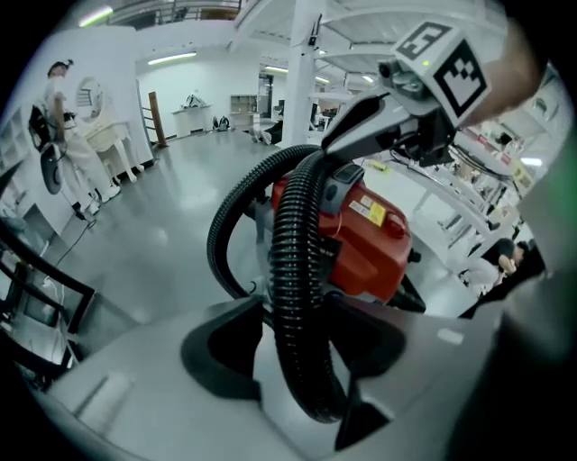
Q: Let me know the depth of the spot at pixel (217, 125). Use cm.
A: 294.4
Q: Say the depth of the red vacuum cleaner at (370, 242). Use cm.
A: 14.2
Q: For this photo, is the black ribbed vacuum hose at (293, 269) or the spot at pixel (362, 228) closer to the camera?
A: black ribbed vacuum hose at (293, 269)
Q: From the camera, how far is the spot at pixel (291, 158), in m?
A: 0.157
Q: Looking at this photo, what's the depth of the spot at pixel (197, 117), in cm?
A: 281.7
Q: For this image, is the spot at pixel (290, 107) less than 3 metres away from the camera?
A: Yes
